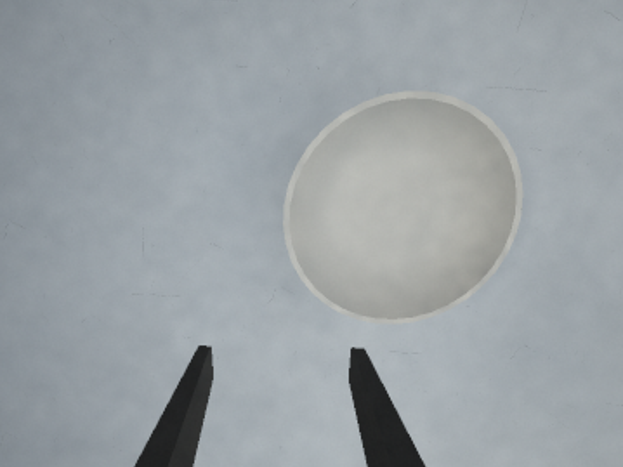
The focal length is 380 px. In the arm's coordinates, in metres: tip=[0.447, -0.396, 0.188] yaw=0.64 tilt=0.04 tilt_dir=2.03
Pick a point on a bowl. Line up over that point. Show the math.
Bowl: at (403, 207)
Spot straight below the gripper: (280, 244)
Error right in the image: about 0.066 m
Error up in the image: about 0.023 m
Image right, in the arm's axes = (cos(yaw), sin(yaw)) = (cos(0.64), sin(0.64)) = (0.802, 0.597)
Image up, in the arm's axes = (-sin(yaw), cos(yaw)) = (-0.597, 0.802)
Move = error right * image right + error up * image up = 0.066 * (0.802, 0.597) + 0.023 * (-0.597, 0.802) = (0.039, 0.058) m
New position = tip + move = (0.447, -0.396) + (0.039, 0.058) = (0.486, -0.338) m
Distance to move = sqrt(0.039^2 + 0.058^2) = 0.070 m
Already lined up (within 0.02 m)? 0.070 >= 0.02, so no
